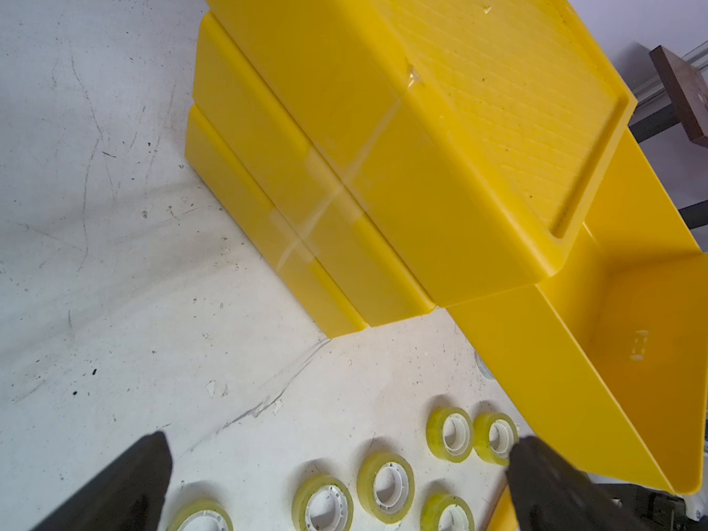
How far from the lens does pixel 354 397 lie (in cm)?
33.2

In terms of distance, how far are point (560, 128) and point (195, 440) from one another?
30.5 cm

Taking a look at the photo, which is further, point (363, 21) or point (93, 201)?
point (93, 201)

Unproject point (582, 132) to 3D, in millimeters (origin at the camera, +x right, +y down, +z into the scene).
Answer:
(128, -70, 201)

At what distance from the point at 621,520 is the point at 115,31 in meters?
0.441

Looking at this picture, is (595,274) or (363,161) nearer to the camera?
(363,161)

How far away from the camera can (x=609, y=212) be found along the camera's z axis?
29.2 centimetres

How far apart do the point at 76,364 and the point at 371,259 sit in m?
0.214

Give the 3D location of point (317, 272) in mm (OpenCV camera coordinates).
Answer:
(-28, 4, 266)

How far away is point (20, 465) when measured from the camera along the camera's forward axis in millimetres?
215

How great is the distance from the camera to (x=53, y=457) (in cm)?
22.4

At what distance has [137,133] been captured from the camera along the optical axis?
301mm

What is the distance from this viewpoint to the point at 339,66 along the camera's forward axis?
0.151 meters

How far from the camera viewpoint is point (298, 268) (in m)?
0.282

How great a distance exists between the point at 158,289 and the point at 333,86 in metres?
0.210

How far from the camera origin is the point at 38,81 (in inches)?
10.79

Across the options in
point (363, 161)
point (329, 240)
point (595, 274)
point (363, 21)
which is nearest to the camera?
point (363, 21)

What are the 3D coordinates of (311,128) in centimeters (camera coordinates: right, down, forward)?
(-2.3, -6.7, 18.4)

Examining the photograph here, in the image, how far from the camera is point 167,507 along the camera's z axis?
24.6 centimetres

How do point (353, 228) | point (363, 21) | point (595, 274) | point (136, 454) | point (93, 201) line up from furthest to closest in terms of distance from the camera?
point (595, 274) → point (93, 201) → point (353, 228) → point (363, 21) → point (136, 454)

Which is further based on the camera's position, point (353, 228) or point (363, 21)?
point (353, 228)

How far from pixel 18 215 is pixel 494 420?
1.480 feet

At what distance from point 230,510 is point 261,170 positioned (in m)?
0.232
